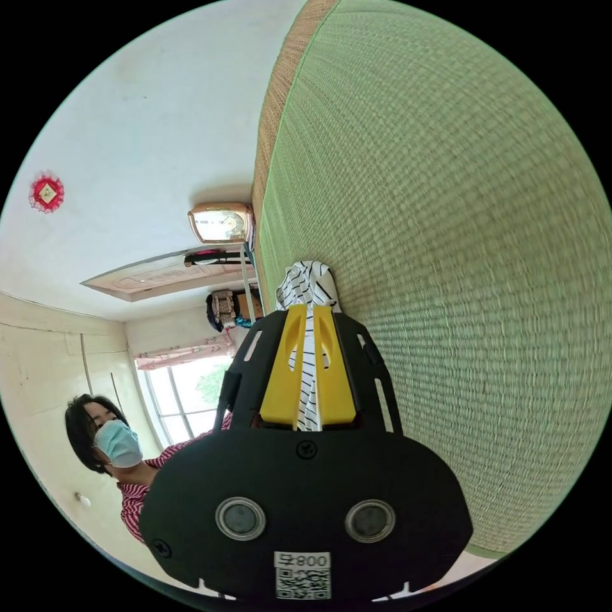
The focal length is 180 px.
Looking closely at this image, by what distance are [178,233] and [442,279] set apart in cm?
122.0

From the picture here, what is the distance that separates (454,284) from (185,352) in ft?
10.409

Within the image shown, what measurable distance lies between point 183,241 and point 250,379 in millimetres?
1262

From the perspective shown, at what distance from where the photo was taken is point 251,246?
39.59 inches

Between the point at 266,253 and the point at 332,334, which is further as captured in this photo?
the point at 266,253

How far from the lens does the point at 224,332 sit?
265.6 centimetres

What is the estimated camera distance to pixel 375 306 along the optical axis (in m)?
0.158

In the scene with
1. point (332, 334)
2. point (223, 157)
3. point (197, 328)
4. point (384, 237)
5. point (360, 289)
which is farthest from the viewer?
point (197, 328)

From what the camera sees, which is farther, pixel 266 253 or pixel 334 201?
pixel 266 253

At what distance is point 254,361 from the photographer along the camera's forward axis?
0.077m

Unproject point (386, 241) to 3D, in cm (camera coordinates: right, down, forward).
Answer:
(6.5, -5.2, 13.0)

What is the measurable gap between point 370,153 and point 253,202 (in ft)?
2.637

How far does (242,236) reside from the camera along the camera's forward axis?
3.354ft

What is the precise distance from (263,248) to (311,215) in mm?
527

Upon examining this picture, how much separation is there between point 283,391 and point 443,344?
10.5cm

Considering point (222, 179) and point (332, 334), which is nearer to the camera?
point (332, 334)

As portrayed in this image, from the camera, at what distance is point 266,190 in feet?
1.559

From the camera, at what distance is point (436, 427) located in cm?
9.9

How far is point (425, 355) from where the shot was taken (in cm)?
11.2

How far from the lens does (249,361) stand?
0.077 m

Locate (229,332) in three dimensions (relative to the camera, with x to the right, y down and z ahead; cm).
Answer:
(-123.2, 42.7, 268.9)

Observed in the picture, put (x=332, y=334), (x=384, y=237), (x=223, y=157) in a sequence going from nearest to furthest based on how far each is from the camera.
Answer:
(x=332, y=334) → (x=384, y=237) → (x=223, y=157)

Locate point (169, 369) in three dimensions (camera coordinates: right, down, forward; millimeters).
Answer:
(-2453, 1122, 2539)
